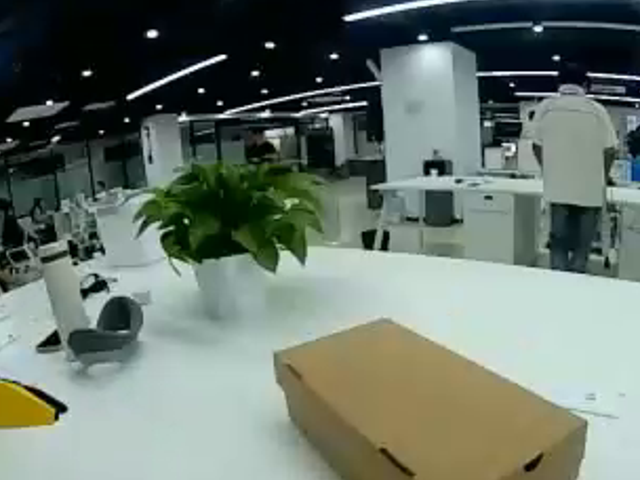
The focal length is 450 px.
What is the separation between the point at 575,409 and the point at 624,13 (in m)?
5.388

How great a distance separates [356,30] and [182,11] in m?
2.105

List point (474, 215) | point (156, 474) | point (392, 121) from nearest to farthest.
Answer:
point (156, 474) < point (474, 215) < point (392, 121)

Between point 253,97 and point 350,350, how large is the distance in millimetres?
6078

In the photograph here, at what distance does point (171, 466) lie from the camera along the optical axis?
37.7 centimetres

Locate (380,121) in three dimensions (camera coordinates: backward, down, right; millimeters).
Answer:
(-6081, -1697, 814)

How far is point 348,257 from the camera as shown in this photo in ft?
3.326

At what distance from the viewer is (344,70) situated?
5.956m

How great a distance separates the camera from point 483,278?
800mm

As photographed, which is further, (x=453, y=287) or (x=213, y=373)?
(x=453, y=287)

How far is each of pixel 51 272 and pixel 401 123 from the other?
18.393ft

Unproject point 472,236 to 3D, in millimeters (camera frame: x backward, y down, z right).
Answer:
(-3275, -49, 1163)

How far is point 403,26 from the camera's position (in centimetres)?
489.2

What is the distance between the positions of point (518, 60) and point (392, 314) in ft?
20.820

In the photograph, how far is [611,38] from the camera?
450.4 cm

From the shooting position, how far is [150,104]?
6023 millimetres

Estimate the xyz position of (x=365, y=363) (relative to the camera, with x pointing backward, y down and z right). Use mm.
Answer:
(-374, 107, 39)

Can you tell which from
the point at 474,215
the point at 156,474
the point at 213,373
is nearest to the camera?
the point at 156,474

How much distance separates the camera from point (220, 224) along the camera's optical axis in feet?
2.355

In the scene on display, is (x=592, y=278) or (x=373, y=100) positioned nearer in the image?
(x=592, y=278)

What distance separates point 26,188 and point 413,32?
5655 mm

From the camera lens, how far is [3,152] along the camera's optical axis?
5.201 metres

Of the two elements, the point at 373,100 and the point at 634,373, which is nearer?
the point at 634,373
